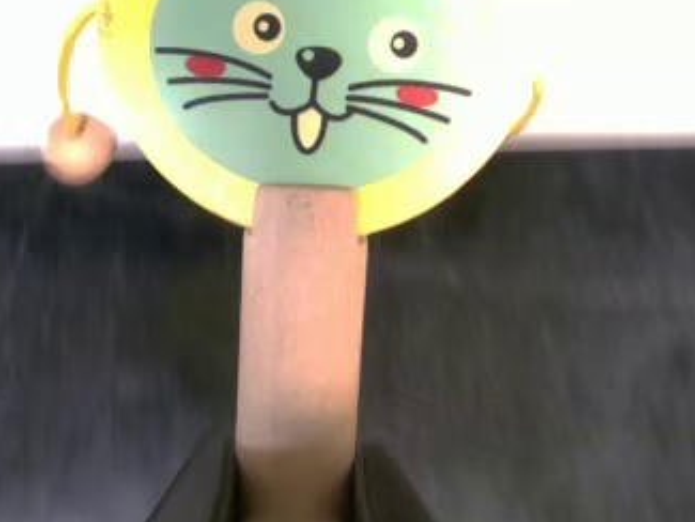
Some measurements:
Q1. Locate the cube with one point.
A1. I can't answer that: there isn't a cube in the photo.

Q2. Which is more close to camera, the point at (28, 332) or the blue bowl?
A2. There isn't a blue bowl in this view.

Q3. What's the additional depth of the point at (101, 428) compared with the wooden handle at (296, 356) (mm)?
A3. Roughly 152 millimeters.

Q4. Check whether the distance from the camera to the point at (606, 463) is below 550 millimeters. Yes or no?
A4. yes

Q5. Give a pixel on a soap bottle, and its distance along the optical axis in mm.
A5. There isn't a soap bottle in this view.

